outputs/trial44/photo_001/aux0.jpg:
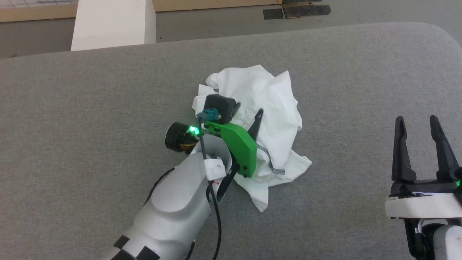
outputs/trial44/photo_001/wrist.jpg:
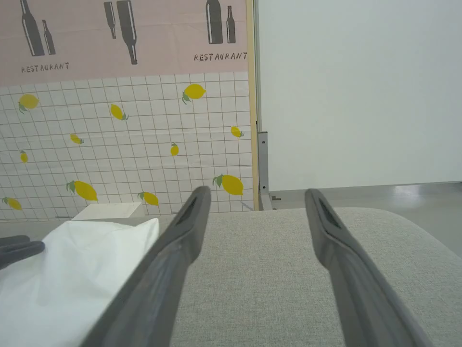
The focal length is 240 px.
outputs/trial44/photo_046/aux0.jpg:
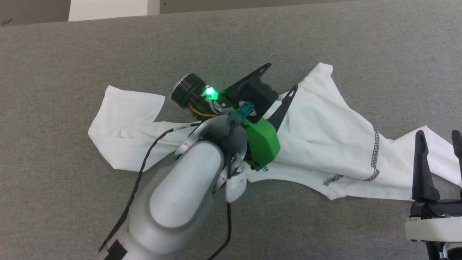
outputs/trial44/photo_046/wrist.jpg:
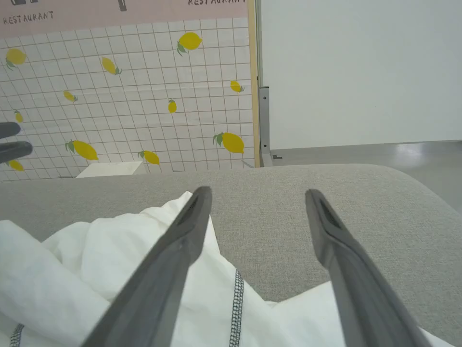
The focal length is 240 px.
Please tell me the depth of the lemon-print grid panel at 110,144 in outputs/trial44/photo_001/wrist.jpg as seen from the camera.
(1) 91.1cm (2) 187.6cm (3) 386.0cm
(1) 91.1cm
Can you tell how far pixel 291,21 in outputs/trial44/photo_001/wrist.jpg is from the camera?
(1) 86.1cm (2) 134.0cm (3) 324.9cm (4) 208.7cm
(1) 86.1cm
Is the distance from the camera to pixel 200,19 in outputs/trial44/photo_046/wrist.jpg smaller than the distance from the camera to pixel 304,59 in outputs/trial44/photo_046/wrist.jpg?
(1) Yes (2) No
(1) Yes
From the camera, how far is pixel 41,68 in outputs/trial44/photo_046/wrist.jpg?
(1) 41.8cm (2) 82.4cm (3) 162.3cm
(2) 82.4cm
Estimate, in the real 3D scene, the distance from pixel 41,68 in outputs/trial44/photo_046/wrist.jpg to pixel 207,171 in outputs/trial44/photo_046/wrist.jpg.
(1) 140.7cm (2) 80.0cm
(2) 80.0cm
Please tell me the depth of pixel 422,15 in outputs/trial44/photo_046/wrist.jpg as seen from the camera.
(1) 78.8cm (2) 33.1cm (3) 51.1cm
(1) 78.8cm
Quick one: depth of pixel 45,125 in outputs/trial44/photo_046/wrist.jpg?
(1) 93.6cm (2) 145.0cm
(1) 93.6cm
